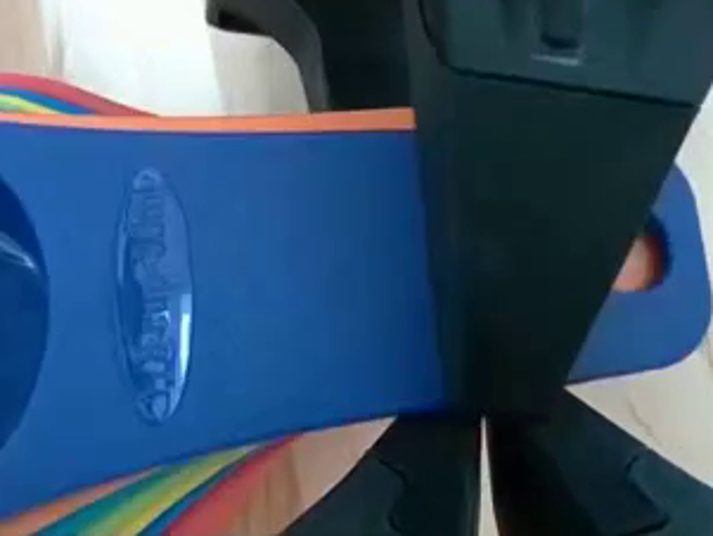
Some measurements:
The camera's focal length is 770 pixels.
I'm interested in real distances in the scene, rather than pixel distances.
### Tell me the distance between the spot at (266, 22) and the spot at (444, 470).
Estimated: 10.9 cm.

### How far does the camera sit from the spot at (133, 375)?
8.4 cm from the camera.

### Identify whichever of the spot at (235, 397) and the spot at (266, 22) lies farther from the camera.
The spot at (266, 22) is deeper.

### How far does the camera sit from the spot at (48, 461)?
The spot at (48, 461) sits about 8.2 cm away.

